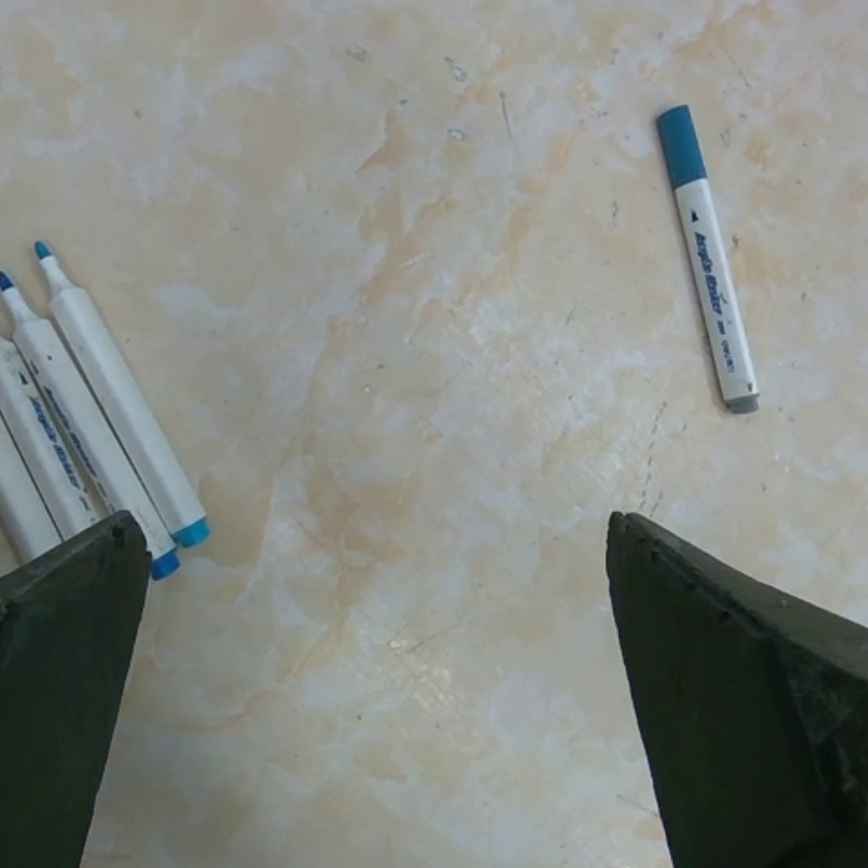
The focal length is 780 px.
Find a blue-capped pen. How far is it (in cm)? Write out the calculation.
Pixel: (709, 254)
Edges: (671, 109), (744, 413)
Size in pixels = sqrt((744 - 671)^2 + (413 - 109)^2) = 313 px
Real size: about 12.2 cm
Depth = focal length * real size / size in pixels = 780 * 12.2 / 313 = 30.4 cm
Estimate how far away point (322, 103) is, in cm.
28.3
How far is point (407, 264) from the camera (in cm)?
28.6
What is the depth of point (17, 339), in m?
0.251
